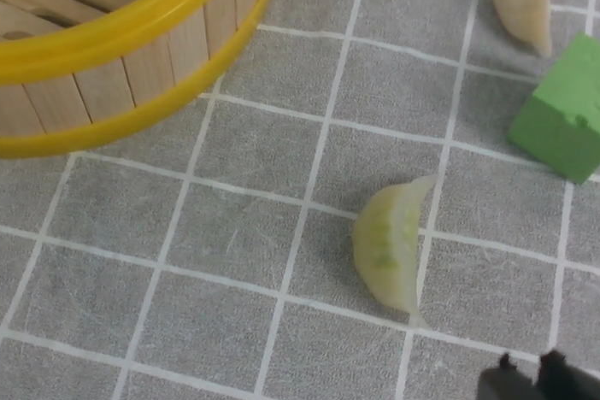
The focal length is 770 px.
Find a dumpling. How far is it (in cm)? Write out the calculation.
Pixel: (386, 226)
Opposite edges: (384, 304), (396, 185)
Span in the image = √((396 − 384)² + (304 − 185)²) = 120 px
Physical span ≈ 4.5 cm
Distance from the camera = focal length × physical span ÷ span in the image = 770 × 4.5 ÷ 120 = 28.9 cm
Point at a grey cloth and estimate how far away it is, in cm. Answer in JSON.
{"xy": [71, 342], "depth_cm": 29.1}
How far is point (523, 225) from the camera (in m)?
0.301
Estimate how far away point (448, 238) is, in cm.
30.0
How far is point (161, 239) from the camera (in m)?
0.306
